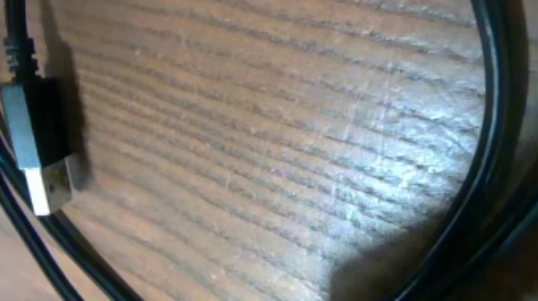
Quick question, how long is the small plug located at x=32, y=99?
Answer:
Around 3.4 centimeters.
Checking: how far is the small plug located at x=32, y=99 from my camera right now?
Answer:
Around 12.4 centimeters.
